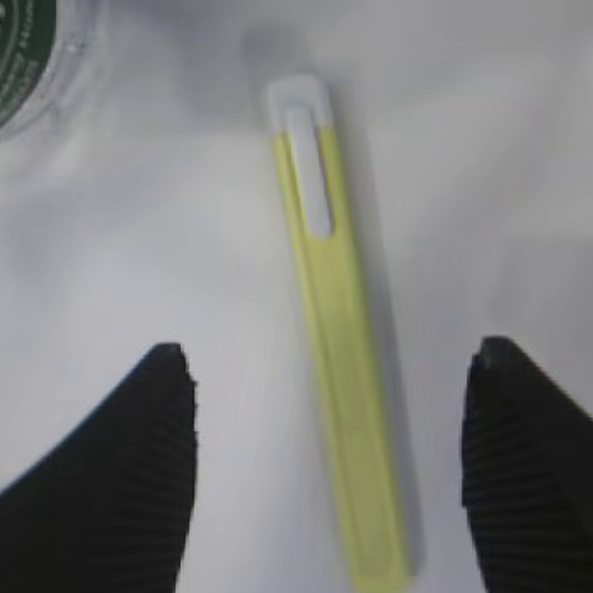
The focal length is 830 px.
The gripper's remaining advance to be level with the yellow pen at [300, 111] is 0.079 m.
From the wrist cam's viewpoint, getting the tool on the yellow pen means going up.
